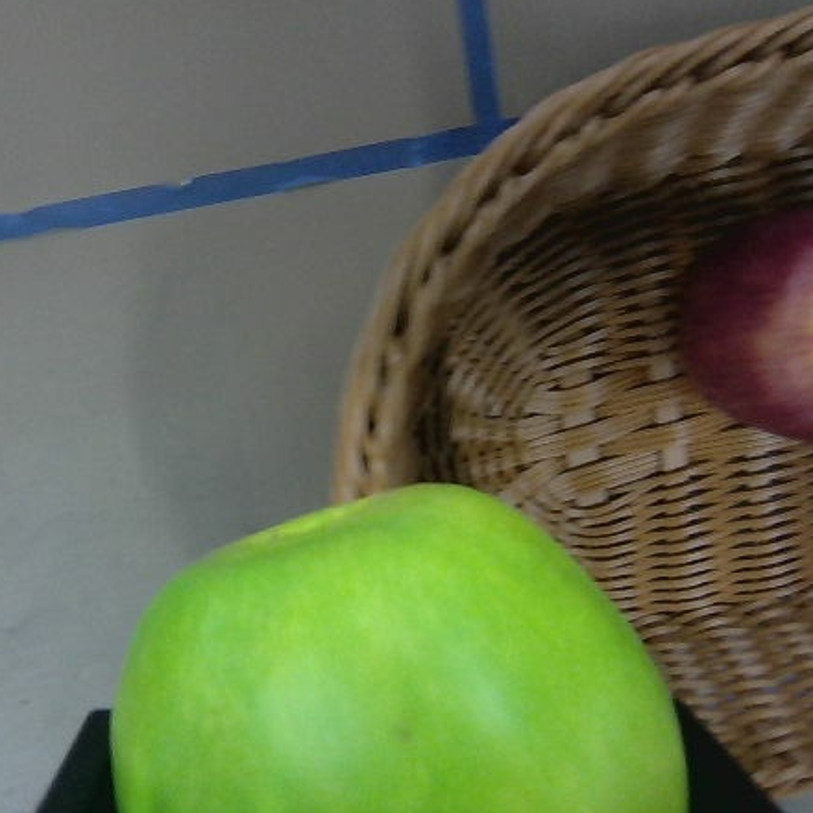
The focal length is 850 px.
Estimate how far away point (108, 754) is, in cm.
12.9
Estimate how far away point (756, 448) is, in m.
0.317
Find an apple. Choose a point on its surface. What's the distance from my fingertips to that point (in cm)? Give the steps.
Where the fingertips would meet: pixel (383, 733), depth ≈ 16.0 cm
Apple: pixel (390, 677), depth ≈ 13.2 cm
Forward = object depth − fingertip depth = 13.2 − 16.0 = -2.8 cm
Right of the fingertips ≈ -0.1 cm
Down from the fingertips ≈ -1.9 cm
Straight-line distance = √(forward² + right² + down²) = √((-2.8)² + (-0.1)² + (-1.9)²) = 3.4 cm
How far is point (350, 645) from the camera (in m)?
0.135
